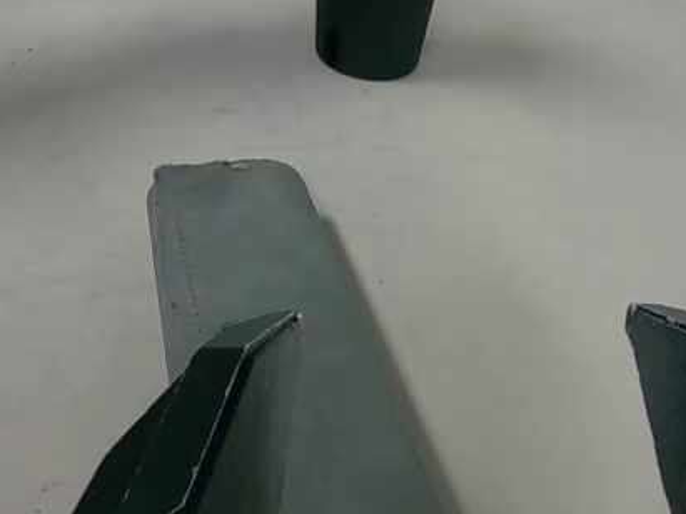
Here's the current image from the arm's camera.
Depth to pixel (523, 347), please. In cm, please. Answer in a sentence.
The range from the camera to pixel (523, 347) is 21.9 cm.
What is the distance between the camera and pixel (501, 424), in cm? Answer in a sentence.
From the lens, pixel (501, 424) is about 19.6 cm away.
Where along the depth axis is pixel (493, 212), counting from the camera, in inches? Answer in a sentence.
From where the picture was taken, pixel (493, 212) is about 10.7 in away.
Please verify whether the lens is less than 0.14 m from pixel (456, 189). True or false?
False.
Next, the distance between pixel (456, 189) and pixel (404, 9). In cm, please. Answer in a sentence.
Pixel (456, 189) and pixel (404, 9) sit about 9.6 cm from each other.
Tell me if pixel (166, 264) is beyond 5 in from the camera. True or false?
True.
